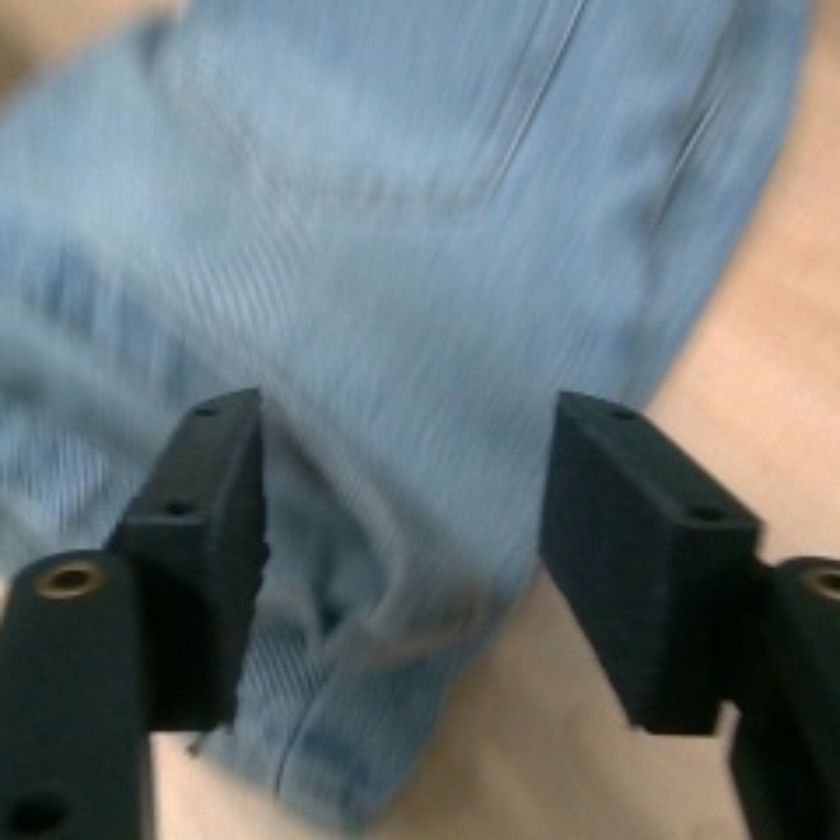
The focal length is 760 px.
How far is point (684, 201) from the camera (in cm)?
20.1
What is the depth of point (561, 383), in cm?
18.0
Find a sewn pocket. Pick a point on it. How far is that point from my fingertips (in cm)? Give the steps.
Where the fingertips would meet: at (391, 464), depth ≈ 11.2 cm
Sewn pocket: at (365, 96), depth ≈ 21.2 cm
Forward = object depth - fingertip depth = 21.2 - 11.2 = 10.0 cm
Right of the fingertips ≈ 0.1 cm
Down from the fingertips ≈ -9.7 cm
Total distance = √(forward² + right² + down²) = √(10.0² + 0.1² + (-9.7)²) = 13.9 cm
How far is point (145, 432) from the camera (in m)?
0.170
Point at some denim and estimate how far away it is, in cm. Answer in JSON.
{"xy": [376, 208], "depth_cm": 19.9}
